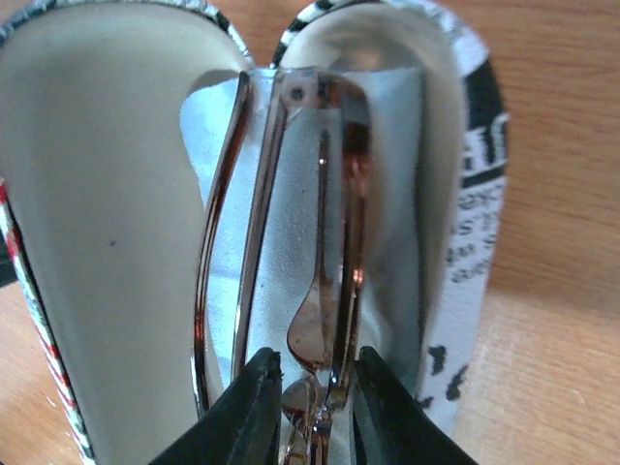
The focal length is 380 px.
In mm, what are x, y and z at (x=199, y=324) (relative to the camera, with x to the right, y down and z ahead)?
(-33, 28, 112)

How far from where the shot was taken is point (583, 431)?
97 millimetres

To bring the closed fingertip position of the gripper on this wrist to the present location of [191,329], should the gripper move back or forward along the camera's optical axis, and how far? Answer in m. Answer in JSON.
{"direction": "forward", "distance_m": 0.018}

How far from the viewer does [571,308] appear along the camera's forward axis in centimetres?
8.7

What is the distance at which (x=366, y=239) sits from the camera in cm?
9.1

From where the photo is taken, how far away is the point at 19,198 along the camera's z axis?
0.281 ft

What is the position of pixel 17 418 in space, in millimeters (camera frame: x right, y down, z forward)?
(-263, 169, 339)

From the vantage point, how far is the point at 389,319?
0.304ft

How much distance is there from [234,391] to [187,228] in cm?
5.5

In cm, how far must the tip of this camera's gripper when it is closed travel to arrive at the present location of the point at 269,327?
1.8

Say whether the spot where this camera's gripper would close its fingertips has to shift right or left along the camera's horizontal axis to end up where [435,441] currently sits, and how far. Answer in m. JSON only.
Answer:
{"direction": "right", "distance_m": 0.017}

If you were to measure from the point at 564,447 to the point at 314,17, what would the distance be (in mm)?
124

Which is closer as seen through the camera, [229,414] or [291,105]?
[229,414]

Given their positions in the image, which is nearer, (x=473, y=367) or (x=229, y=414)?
(x=229, y=414)

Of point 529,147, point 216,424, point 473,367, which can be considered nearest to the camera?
point 216,424

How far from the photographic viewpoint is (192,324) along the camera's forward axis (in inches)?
4.47

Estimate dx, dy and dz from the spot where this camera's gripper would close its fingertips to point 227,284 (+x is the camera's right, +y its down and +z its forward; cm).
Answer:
(-2.5, -1.7, 1.2)

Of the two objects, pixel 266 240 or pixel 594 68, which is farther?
pixel 266 240

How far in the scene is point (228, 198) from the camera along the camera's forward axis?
0.100m

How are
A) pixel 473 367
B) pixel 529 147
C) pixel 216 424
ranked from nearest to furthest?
pixel 216 424
pixel 529 147
pixel 473 367

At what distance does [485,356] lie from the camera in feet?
0.335

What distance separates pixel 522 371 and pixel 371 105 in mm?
79

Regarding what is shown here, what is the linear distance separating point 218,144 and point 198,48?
23 millimetres

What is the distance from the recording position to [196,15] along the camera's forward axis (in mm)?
85

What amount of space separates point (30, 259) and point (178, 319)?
0.041 metres

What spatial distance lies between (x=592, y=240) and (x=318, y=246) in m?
0.060

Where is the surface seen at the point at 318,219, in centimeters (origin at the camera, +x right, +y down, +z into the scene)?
(0.2, -0.3, 9.1)
